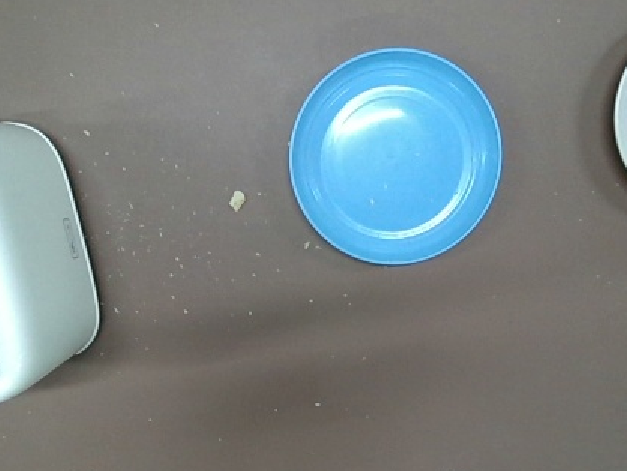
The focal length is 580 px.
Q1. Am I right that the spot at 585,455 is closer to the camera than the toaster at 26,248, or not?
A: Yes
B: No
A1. B

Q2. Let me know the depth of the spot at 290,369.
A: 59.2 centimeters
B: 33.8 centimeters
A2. A

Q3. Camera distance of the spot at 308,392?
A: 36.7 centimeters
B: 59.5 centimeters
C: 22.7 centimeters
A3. B

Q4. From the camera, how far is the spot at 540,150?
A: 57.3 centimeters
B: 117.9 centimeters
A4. A

